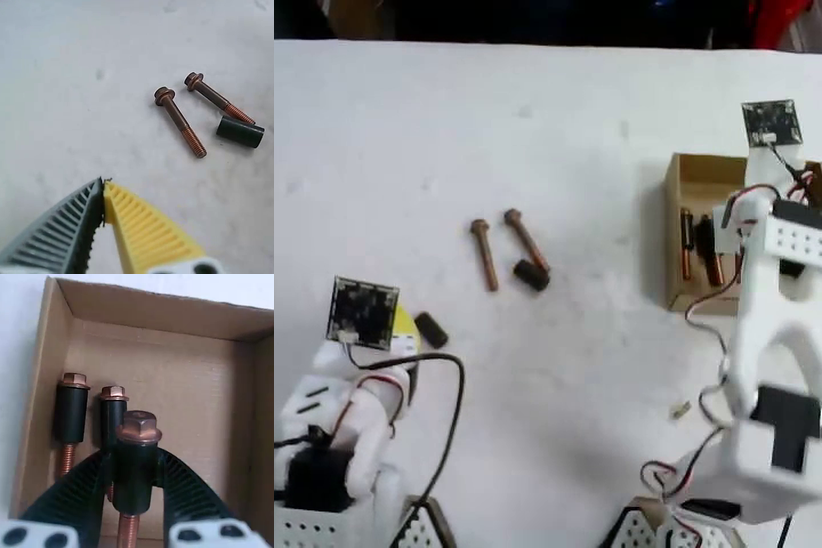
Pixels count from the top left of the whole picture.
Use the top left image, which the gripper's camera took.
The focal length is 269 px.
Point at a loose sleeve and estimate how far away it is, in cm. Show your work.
Location: (239, 133)
Endpoints: (236, 142), (243, 122)
Apparent size = sqrt((243 - 236)**2 + (142 - 122)**2) = 21 px
Physical size ~ 1.7 cm
Depth = focal length * physical size / apparent size = 269 * 1.7 / 21 = 21.8 cm
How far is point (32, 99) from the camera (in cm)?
27.8
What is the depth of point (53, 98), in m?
0.275
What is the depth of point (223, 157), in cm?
21.9
